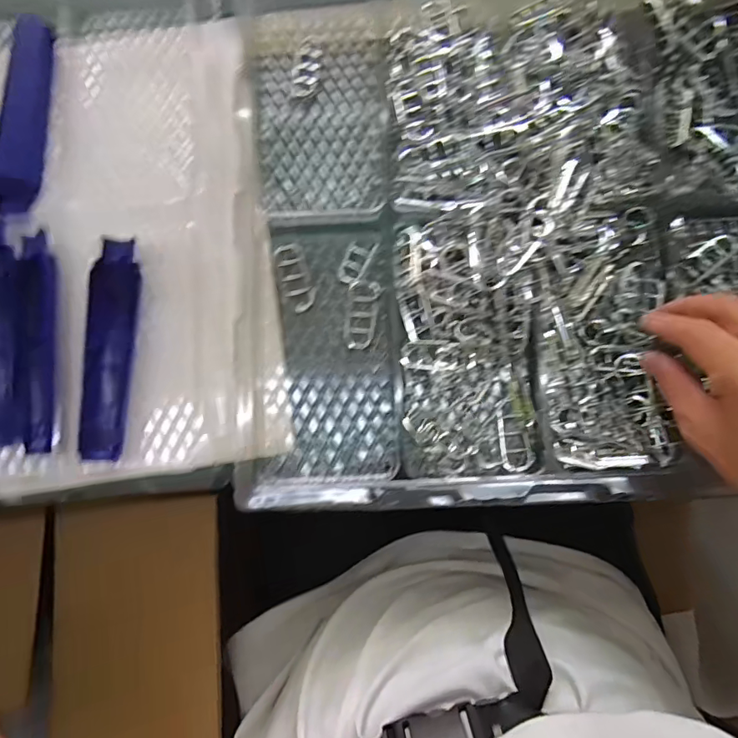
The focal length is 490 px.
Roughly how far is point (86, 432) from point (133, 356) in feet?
0.21

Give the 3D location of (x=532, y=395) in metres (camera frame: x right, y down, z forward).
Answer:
(0.121, 0.019, 0.364)

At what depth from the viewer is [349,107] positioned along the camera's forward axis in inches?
16.29

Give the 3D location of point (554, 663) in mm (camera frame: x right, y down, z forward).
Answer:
(122, 193, 323)

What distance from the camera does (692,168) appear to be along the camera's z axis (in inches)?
15.36

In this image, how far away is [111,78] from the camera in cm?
41.5

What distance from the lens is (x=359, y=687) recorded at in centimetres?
34.5

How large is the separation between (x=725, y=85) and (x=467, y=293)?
0.28 metres

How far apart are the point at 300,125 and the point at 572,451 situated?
33.5 cm

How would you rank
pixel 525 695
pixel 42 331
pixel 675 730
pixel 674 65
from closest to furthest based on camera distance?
pixel 675 730
pixel 525 695
pixel 42 331
pixel 674 65

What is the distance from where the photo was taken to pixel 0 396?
0.36m

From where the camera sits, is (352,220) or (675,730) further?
(352,220)

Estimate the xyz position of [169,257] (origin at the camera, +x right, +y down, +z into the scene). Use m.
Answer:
(-0.153, -0.086, 0.378)

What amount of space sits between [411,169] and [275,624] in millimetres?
424

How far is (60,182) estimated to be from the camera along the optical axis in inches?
15.47

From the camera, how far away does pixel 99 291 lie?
37.4cm

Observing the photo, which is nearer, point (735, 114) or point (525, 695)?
point (525, 695)

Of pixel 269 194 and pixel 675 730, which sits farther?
pixel 269 194

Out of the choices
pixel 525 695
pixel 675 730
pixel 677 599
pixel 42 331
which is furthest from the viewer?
pixel 677 599

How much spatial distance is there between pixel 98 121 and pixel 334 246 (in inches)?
8.80

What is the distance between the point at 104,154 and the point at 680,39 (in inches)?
19.03

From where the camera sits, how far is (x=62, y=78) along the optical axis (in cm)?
41.5

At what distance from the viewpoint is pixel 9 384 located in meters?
0.36
